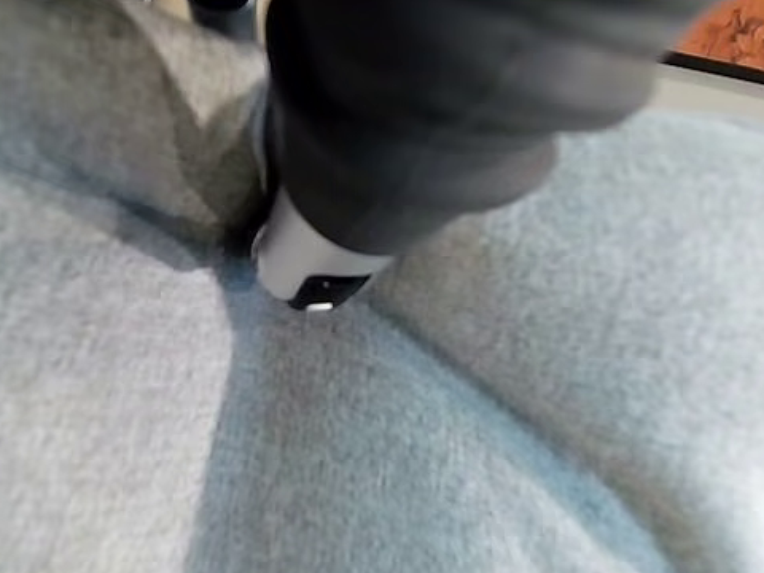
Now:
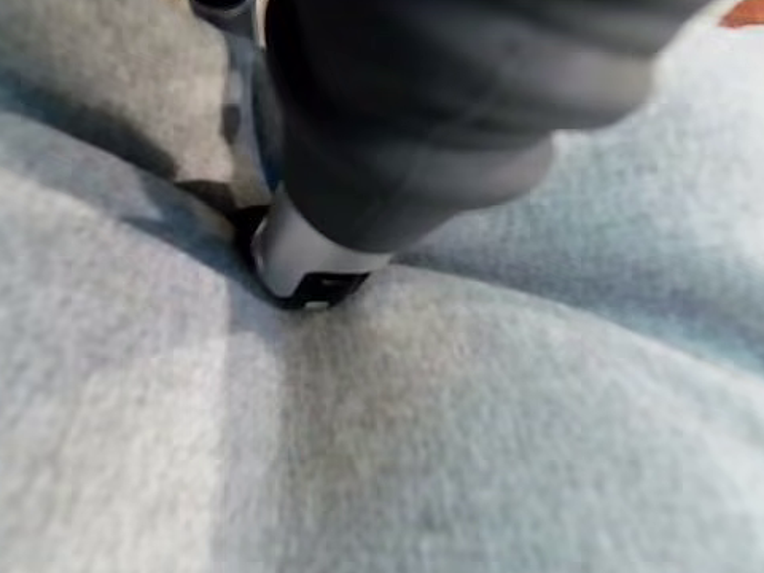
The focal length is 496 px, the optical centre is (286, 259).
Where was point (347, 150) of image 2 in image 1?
on the gripper
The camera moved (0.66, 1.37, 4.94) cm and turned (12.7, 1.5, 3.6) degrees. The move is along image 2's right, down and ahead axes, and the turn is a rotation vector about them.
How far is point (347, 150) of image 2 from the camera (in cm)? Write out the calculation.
Same point in image 1: it moves with the camera, so can't triangulate
Estimated depth ≈ 6.5 cm
